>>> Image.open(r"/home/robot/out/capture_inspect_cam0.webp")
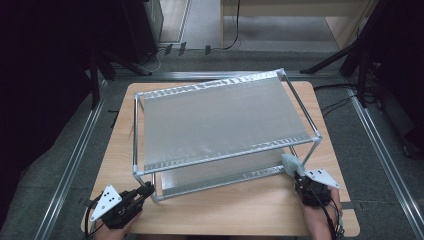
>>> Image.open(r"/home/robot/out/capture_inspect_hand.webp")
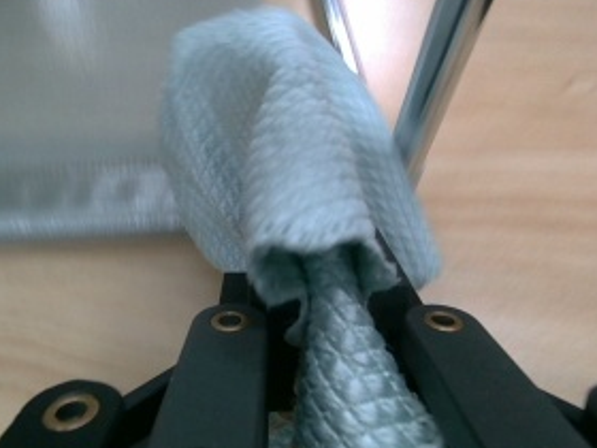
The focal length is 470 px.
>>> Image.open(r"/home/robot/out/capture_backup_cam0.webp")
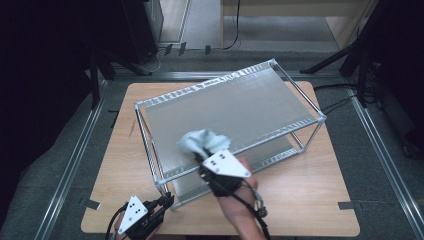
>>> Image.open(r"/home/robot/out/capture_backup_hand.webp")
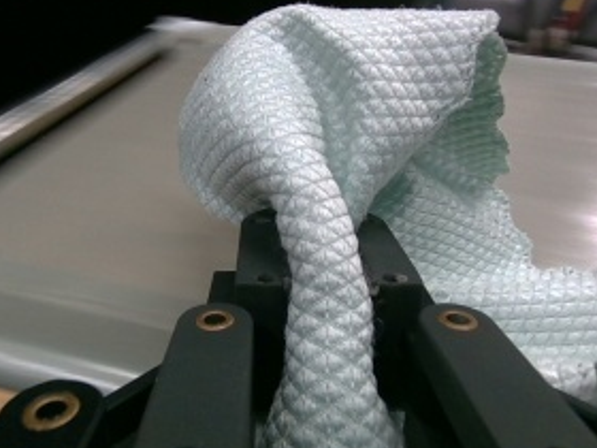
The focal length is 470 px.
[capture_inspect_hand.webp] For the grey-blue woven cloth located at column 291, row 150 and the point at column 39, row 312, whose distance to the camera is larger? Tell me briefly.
The point at column 39, row 312, I'd say.
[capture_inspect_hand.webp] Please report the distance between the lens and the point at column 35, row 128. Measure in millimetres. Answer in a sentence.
That's 152 mm.
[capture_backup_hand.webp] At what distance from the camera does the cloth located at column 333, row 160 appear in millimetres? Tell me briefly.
Estimated at 95 mm.
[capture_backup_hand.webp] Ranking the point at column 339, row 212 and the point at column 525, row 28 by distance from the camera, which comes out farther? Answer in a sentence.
The point at column 525, row 28 is farther.
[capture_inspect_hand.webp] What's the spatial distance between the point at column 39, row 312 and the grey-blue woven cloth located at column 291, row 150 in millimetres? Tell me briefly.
Roughly 86 mm.
